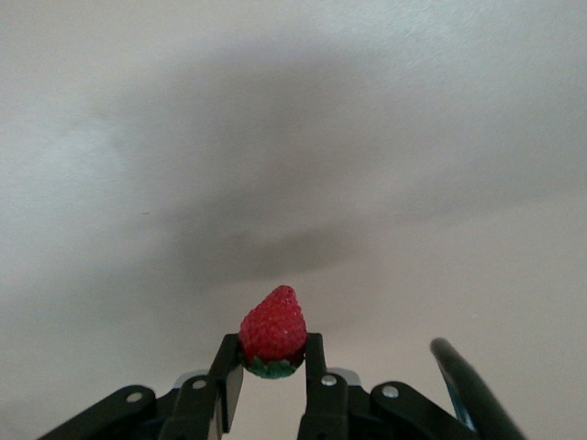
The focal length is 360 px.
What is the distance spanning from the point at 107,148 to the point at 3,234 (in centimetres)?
12.5

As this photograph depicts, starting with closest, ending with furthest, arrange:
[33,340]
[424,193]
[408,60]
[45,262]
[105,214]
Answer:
[408,60] < [424,193] < [105,214] < [45,262] < [33,340]

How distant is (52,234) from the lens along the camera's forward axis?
0.276m

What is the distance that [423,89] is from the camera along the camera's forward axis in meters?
0.210

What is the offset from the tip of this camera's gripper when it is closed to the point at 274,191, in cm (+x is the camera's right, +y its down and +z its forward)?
(-0.4, -8.1, 8.2)

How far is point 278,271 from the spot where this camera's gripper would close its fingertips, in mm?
111

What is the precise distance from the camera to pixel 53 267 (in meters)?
0.289

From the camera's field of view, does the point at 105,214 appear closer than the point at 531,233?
No

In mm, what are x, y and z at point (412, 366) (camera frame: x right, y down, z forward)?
(99, 124, 301)

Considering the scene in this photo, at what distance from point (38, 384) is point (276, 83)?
37.4 cm

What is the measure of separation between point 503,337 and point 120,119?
328mm

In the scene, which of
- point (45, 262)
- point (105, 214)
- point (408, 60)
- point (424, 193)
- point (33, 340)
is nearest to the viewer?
point (408, 60)

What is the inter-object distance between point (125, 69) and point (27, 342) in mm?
276

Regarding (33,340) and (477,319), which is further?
(33,340)

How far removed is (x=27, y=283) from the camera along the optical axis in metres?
0.299

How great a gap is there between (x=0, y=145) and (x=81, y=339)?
17.8 centimetres

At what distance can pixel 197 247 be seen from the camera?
27.0 cm

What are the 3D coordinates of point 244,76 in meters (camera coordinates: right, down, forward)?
(-0.031, -0.089, 0.216)

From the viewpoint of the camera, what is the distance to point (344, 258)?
10.37 inches

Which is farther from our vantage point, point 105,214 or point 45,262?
point 45,262

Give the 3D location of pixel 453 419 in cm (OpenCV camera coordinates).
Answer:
(4.3, 5.4, 9.6)

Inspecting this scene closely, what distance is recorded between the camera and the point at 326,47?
0.205 meters

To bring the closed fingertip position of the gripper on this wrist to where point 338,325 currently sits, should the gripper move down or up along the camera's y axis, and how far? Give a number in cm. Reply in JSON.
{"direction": "down", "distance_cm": 2.6}

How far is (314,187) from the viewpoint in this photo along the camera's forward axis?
0.242 metres

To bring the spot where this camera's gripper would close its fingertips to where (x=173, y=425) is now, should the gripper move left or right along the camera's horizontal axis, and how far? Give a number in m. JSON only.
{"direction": "left", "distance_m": 0.020}

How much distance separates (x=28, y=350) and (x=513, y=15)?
0.461 meters

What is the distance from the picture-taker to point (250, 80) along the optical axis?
21.6 cm
